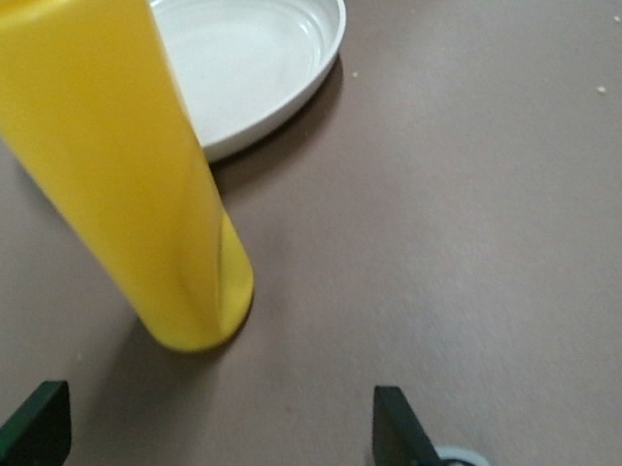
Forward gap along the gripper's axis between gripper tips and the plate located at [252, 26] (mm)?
About 175 mm, forward only.
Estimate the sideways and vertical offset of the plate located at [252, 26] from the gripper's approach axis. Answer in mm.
The gripper should go 8 mm right and 154 mm up.
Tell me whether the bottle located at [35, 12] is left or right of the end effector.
Left!
